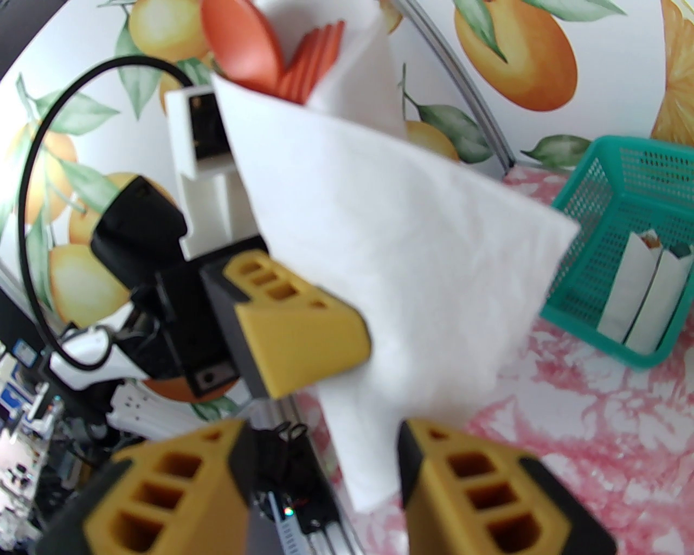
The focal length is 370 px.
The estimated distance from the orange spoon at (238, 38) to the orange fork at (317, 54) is 2.8 cm.
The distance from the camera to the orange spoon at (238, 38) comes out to 9.3 cm.
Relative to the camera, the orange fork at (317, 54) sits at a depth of 8.7 cm.
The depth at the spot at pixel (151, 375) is 27.9 cm.
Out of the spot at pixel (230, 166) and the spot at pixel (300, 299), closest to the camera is the spot at pixel (300, 299).
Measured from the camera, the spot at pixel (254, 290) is 11.8 cm away.
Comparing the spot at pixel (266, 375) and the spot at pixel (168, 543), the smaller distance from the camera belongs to the spot at pixel (168, 543).
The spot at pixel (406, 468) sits 7.9 cm from the camera.
